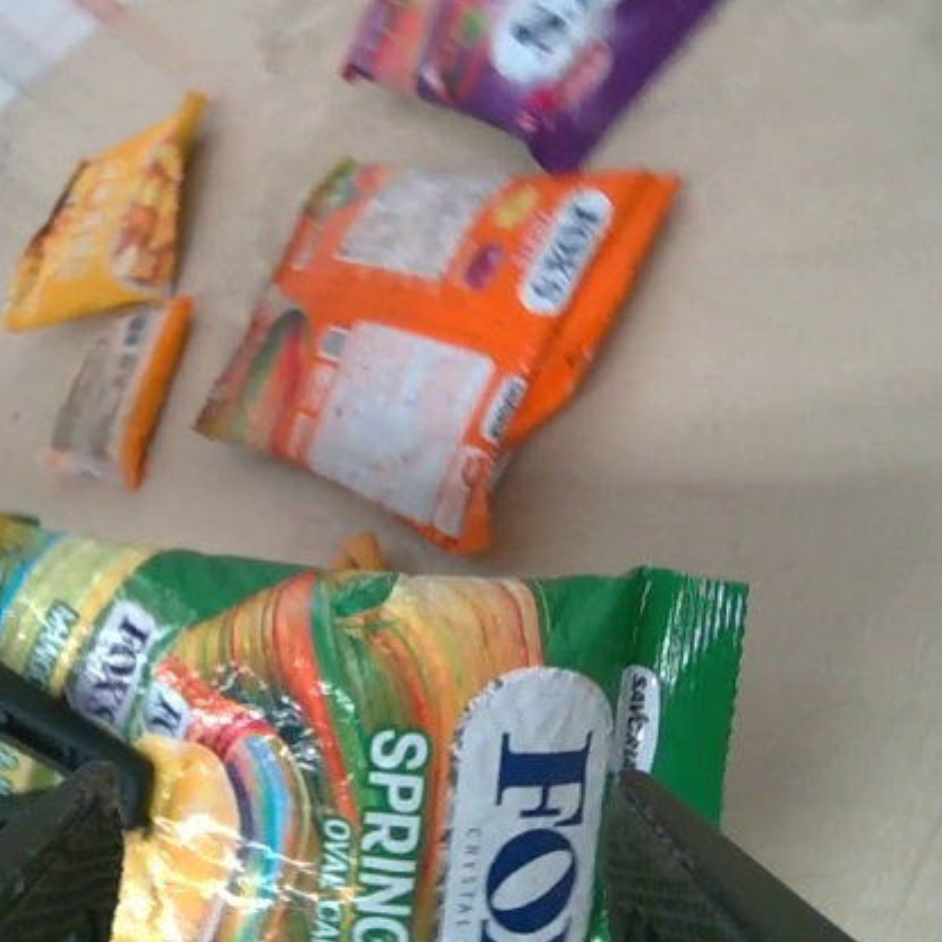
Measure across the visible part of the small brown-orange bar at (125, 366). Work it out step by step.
Real span ~ 9.2 cm
Edge pixels: (91, 474), (145, 305)
Span in the image = sqrt((145 - 91)**2 + (474 - 305)**2) = 177 px
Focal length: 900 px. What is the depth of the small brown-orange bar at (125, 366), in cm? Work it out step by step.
Depth = focal length * real span / span in the image = 900 * 9.2 / 177 = 46.8 cm
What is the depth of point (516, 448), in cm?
29.2
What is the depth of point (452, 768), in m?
0.158
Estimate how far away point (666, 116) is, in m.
0.299
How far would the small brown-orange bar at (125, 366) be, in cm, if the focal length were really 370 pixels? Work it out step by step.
Depth = focal length * real span / span in the image = 370 * 9.2 / 177 = 19.2 cm
